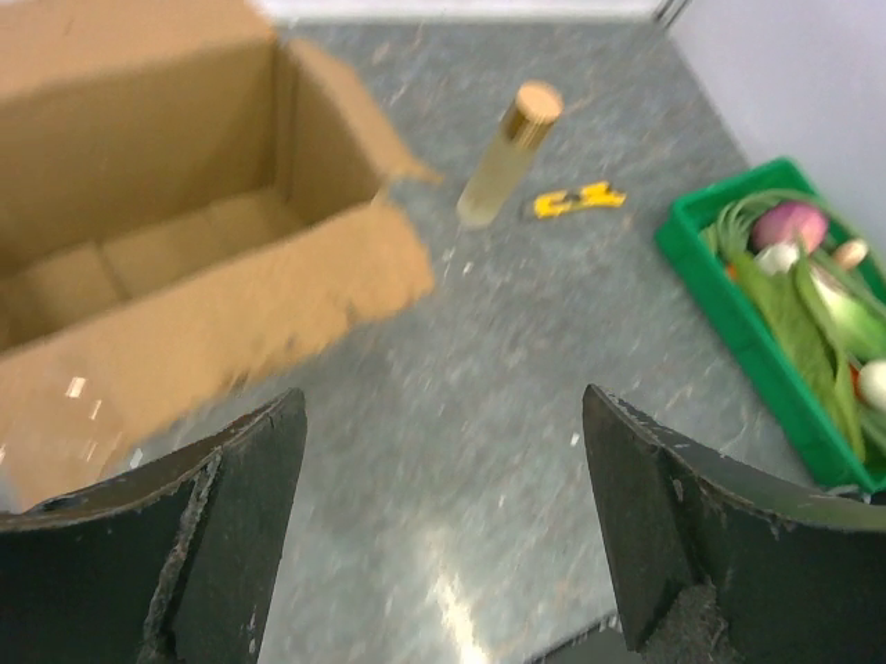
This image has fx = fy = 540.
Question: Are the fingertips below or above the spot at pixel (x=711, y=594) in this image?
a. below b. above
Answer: b

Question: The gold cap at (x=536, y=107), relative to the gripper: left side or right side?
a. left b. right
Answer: b

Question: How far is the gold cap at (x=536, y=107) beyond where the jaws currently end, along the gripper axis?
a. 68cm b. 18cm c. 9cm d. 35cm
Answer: d

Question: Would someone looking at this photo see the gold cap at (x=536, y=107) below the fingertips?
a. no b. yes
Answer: a

